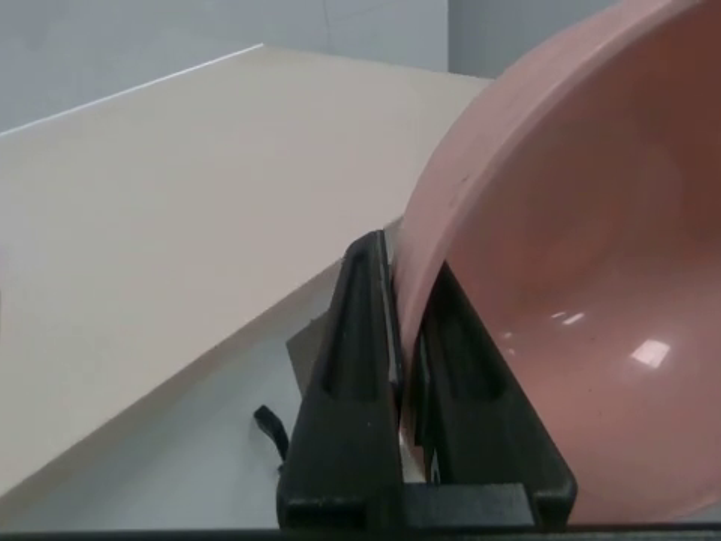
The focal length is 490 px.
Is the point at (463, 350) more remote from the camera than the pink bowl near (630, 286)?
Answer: no
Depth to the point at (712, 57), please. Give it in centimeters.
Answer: 11 centimeters
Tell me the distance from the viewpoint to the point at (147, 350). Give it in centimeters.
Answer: 29 centimeters
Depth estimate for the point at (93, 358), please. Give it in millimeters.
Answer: 289 millimeters
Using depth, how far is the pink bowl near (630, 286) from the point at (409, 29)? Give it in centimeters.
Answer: 120 centimeters
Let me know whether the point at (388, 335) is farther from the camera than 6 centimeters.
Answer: yes
